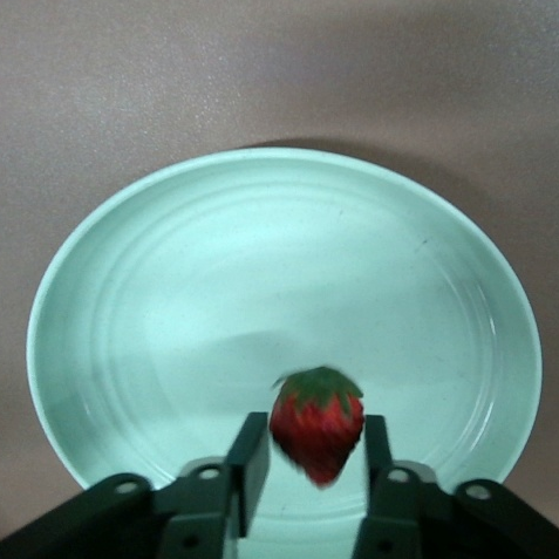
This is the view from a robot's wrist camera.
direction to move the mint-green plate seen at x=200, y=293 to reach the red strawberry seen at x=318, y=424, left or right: right
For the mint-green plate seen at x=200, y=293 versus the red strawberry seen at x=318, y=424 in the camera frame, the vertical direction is up.
